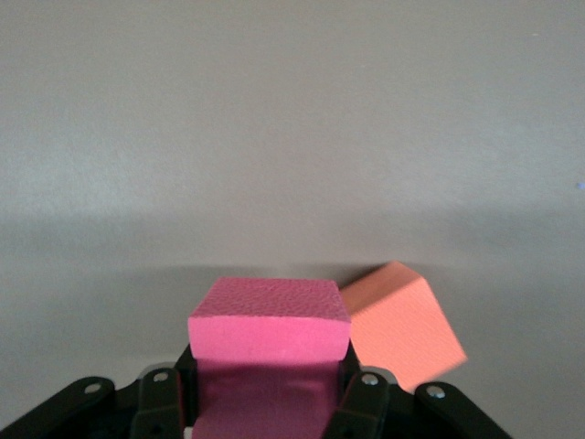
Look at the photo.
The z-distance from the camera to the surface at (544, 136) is 27 cm.
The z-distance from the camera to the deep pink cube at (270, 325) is 12 cm.
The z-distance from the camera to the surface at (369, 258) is 28 cm.
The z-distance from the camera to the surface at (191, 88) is 27 cm.
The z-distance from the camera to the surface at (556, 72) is 27 cm.
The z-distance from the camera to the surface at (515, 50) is 27 cm.
